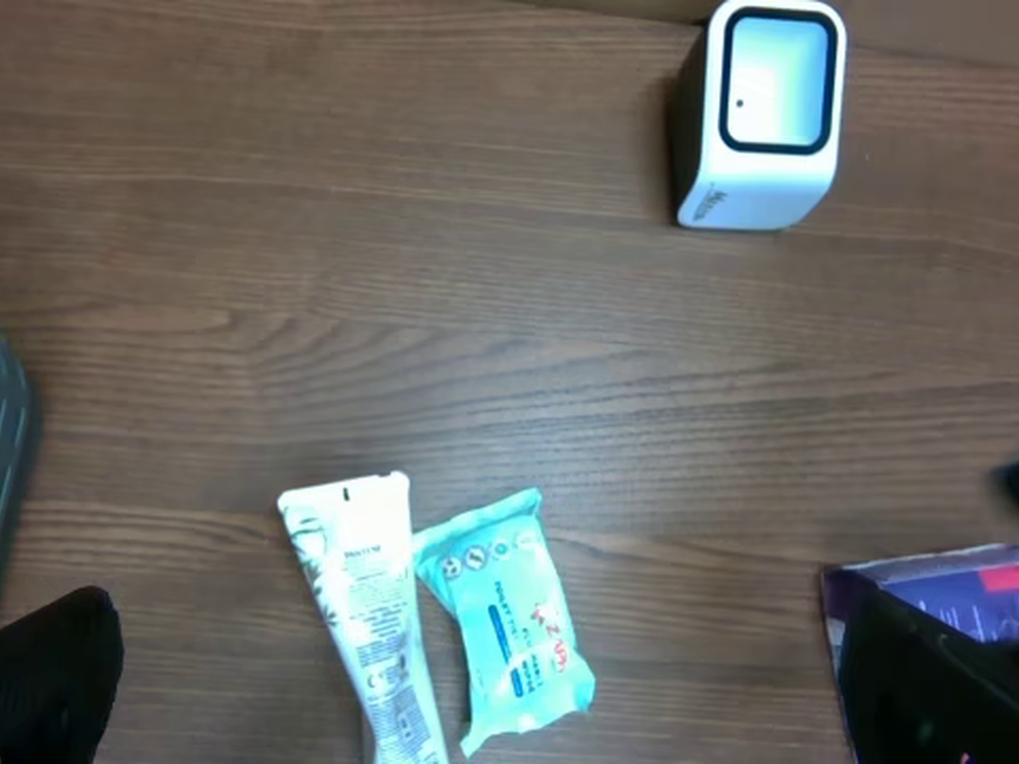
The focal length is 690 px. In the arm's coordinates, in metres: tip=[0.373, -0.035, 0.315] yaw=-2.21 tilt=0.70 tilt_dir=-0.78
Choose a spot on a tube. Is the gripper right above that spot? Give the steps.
Tube: pixel (347, 518)
Spot straight below the gripper: (401, 569)
Offset right in the image ≈ -0.031 m
Offset up in the image ≈ 0.027 m
Image right, in the arm's axes = (cos(yaw), sin(yaw)) = (cos(-2.21), sin(-2.21)) = (-0.597, -0.803)
Image up, in the arm's axes = (-sin(yaw), cos(yaw)) = (0.803, -0.597)
Move = offset right × image right + offset up × image up = -0.031 × (-0.597, -0.803) + 0.027 × (0.803, -0.597) = (0.040, 0.009) m
Goal = tip + move = (0.373, -0.035) + (0.040, 0.009) = (0.413, -0.026) m
Distance to move = √(0.040² + 0.009²) = 0.041 m
Lined up (within 0.02 m)? 0.041 ≥ 0.02, so no
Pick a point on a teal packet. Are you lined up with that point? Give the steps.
Teal packet: pixel (482, 561)
Spot straight below the gripper: (401, 569)
Offset right in the image ≈ 0.045 m
Offset up in the image ≈ 0.005 m
Image right, in the arm's axes = (cos(yaw), sin(yaw)) = (cos(-2.21), sin(-2.21)) = (-0.597, -0.803)
Image up, in the arm's axes = (-sin(yaw), cos(yaw)) = (0.803, -0.597)
Move = offset right × image right + offset up × image up = 0.045 × (-0.597, -0.803) + 0.005 × (0.803, -0.597) = (-0.023, -0.039) m
Goal = tip + move = (0.373, -0.035) + (-0.023, -0.039) = (0.350, -0.074) m
Distance to move = √((-0.023)² + (-0.039)²) = 0.045 m
Lined up (within 0.02 m)? 0.045 ≥ 0.02, so no
